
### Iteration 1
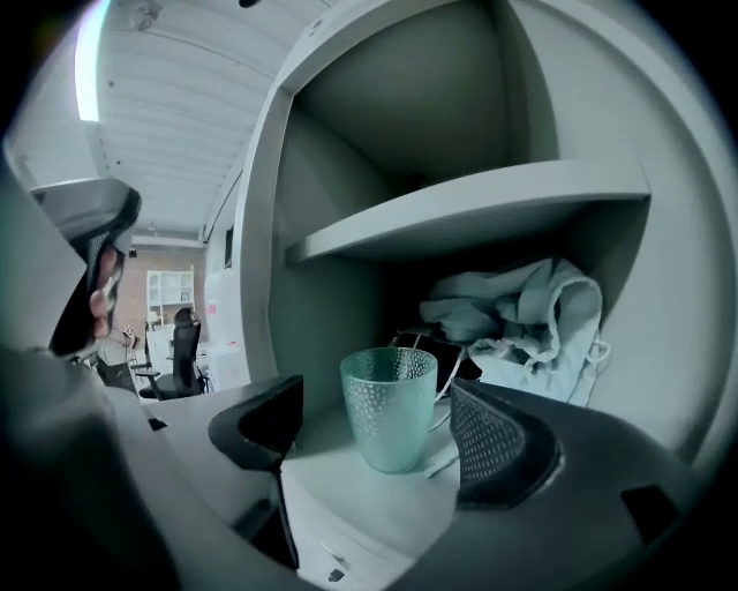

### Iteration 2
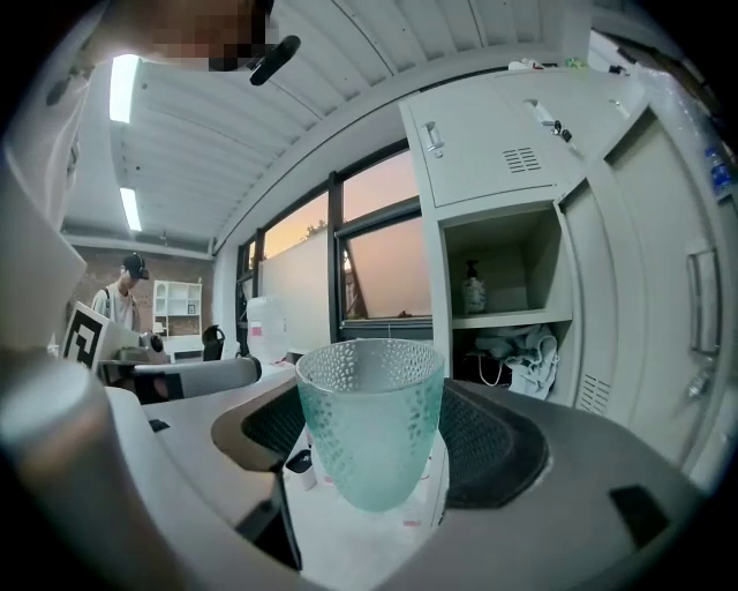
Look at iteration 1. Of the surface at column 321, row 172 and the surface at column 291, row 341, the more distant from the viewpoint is the surface at column 321, row 172.
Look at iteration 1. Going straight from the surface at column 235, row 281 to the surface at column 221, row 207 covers 318.4 centimeters.
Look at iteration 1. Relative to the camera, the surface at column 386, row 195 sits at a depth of 35.7 centimeters.
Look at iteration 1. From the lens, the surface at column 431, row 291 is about 28.1 centimeters away.
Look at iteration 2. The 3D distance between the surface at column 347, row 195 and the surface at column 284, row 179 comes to 77.1 centimeters.
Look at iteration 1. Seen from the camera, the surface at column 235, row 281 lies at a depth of 12.0 centimeters.
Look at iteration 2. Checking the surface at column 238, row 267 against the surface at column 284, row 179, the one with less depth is the surface at column 284, row 179.
